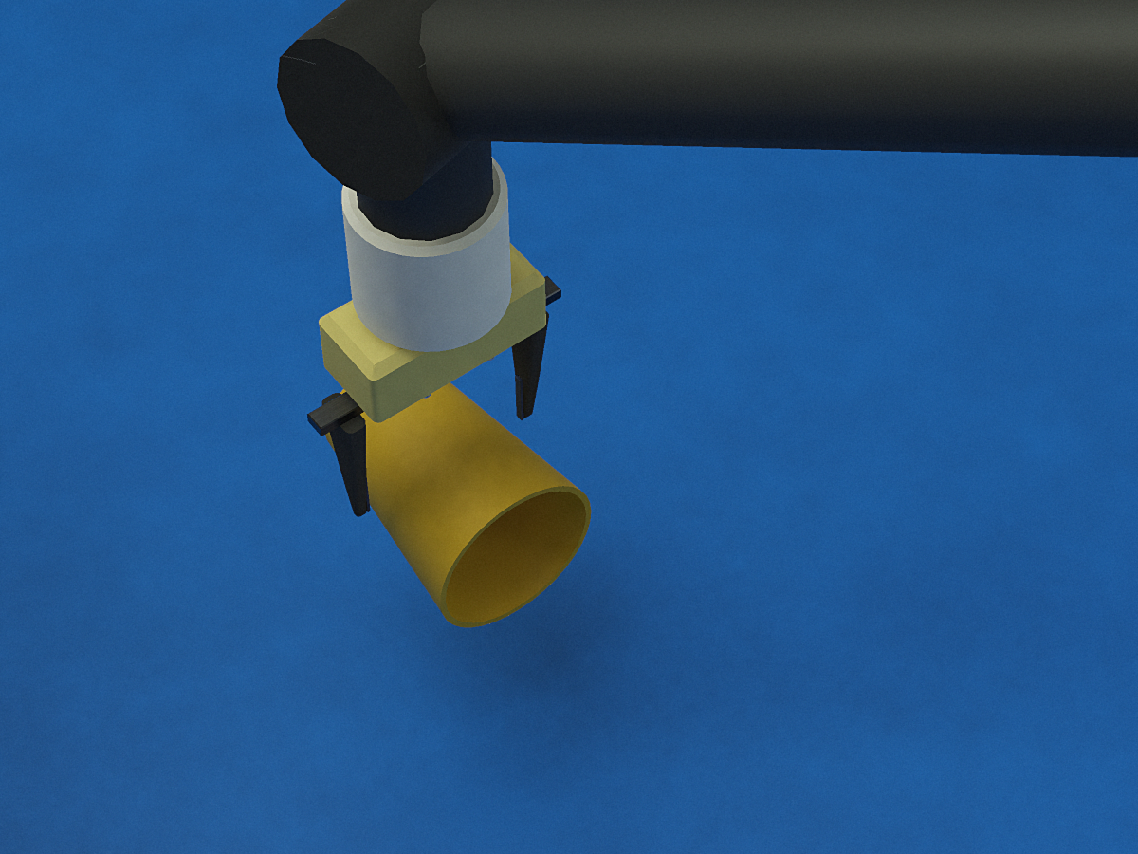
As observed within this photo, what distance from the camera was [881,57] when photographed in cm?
92.1

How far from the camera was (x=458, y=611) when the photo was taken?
129.4 centimetres

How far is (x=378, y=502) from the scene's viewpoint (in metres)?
1.291

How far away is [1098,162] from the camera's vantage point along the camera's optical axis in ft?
5.371

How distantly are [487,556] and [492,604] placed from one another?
2.6 cm

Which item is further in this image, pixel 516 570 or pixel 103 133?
pixel 103 133

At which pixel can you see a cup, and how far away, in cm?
(458, 493), 125.7 cm

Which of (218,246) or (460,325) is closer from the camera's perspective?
(460,325)

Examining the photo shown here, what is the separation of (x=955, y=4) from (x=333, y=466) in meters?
0.653

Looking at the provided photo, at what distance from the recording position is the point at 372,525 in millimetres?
1462

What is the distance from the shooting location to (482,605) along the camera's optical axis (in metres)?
1.307

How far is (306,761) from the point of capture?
135.6cm

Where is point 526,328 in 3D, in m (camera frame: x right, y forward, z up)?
(-0.018, 1.226, 0.042)

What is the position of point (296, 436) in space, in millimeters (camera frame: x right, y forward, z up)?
(-145, 1510, -5)

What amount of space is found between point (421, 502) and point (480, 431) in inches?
1.72

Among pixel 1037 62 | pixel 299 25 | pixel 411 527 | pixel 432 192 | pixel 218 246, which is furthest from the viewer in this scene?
pixel 299 25

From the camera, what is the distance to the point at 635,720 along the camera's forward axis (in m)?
1.365

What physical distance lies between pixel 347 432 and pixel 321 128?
172 mm
